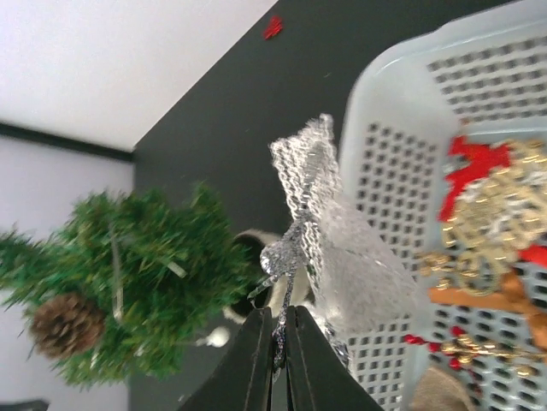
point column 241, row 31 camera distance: 22.9 inches
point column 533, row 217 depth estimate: 9.3 inches
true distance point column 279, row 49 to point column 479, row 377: 18.1 inches
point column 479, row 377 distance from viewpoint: 10.1 inches
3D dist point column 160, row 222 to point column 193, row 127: 17.8 inches
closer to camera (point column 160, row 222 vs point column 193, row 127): point column 160, row 222
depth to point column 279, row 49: 19.5 inches
